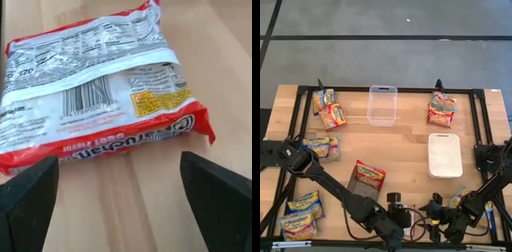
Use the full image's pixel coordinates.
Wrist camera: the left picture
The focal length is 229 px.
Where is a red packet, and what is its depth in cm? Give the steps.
Position in the image: (94, 94)
Opposite edges: (1, 100), (180, 71)
Apparent size = √((180 - 1)² + (100 - 71)²) = 181 px
True size ≈ 11.0 cm
Depth = focal length × true size / apparent size = 229 × 11.0 / 181 = 13.9 cm
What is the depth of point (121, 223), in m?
0.11
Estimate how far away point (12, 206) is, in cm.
6.0
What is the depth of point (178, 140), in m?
0.12
